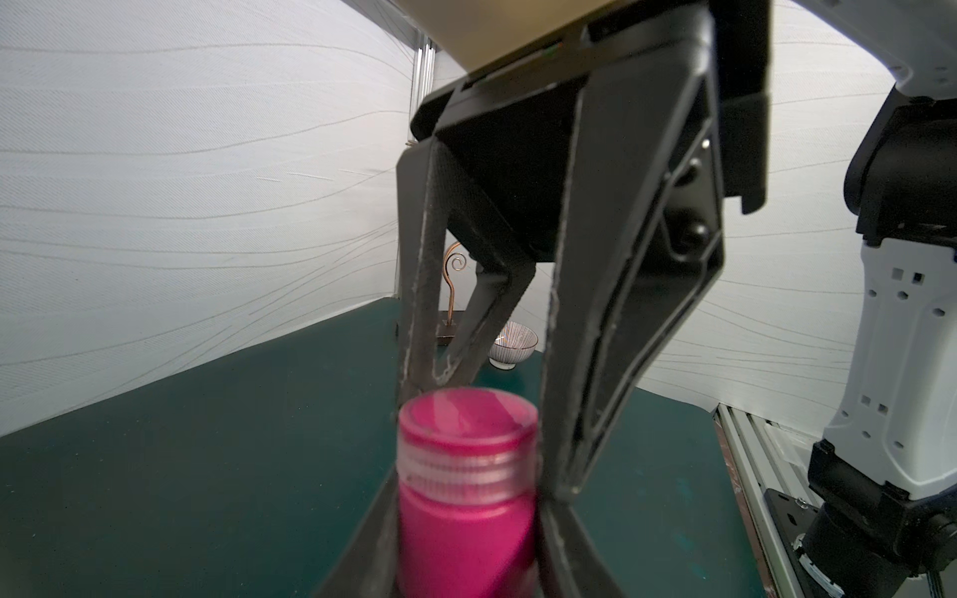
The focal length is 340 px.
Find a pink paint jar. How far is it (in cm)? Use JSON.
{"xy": [460, 555], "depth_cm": 6.8}
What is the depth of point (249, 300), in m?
0.538
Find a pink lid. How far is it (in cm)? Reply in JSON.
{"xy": [460, 459], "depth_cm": 6.8}
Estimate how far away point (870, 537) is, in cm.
29.9
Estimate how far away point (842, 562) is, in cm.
31.1
